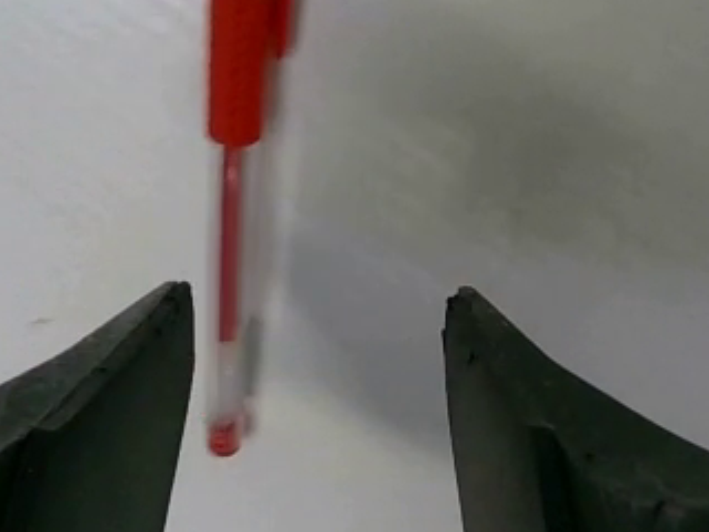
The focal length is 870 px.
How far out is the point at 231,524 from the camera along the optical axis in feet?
0.749

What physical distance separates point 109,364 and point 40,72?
7.6 cm

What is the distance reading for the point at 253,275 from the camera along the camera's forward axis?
0.178m

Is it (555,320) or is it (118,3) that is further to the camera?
(555,320)

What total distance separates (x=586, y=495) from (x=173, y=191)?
120mm

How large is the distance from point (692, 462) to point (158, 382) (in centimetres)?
7.5

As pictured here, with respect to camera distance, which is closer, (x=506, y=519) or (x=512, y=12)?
(x=506, y=519)

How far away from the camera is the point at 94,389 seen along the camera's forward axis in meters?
0.098

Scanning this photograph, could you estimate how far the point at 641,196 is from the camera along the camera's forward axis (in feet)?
0.500

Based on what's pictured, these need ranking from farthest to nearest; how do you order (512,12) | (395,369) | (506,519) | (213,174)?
(395,369) > (213,174) > (512,12) > (506,519)

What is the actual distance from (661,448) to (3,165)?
0.456 ft

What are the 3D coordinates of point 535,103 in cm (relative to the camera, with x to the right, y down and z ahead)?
(3.0, -2.7, 14.5)

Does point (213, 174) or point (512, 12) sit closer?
point (512, 12)

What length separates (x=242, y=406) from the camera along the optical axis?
201 mm

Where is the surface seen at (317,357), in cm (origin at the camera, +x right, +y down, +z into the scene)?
(-0.8, 1.9, 18.8)

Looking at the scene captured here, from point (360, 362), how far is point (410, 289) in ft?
0.077

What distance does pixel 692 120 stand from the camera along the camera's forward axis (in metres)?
0.142

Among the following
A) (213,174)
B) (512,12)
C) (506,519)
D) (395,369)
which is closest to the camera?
(506,519)

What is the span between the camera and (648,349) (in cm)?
17.2

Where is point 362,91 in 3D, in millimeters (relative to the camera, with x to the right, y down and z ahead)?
(1, -30, 149)

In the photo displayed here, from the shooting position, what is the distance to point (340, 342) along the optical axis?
185mm

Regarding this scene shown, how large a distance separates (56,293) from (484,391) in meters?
0.119

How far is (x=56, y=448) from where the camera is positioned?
0.084 metres
